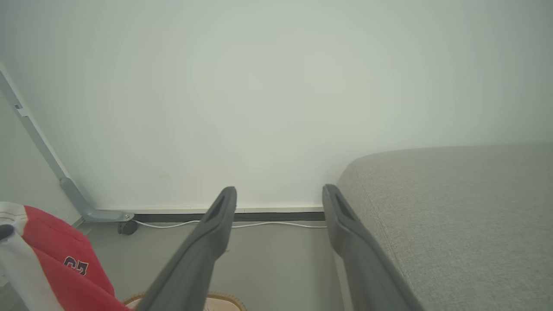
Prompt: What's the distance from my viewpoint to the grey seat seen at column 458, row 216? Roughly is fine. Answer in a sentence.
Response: The range from the camera to the grey seat seen at column 458, row 216 is 11 in.

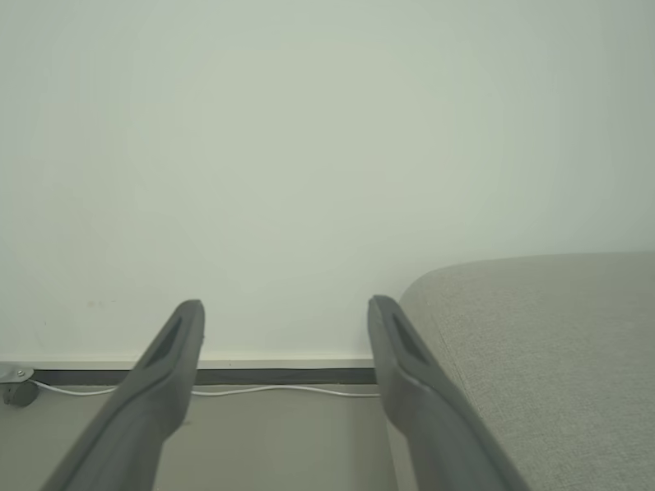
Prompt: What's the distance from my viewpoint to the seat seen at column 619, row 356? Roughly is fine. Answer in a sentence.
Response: The range from the camera to the seat seen at column 619, row 356 is 14 in.

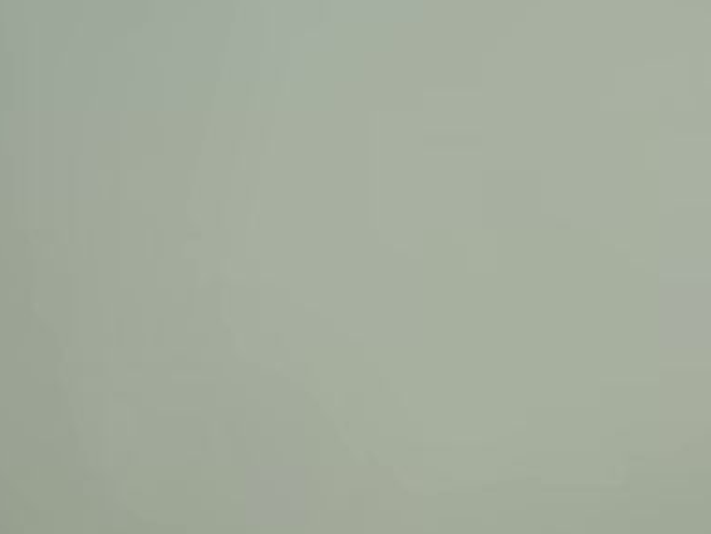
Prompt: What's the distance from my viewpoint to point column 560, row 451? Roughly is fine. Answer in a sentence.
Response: The range from the camera to point column 560, row 451 is 25 in.

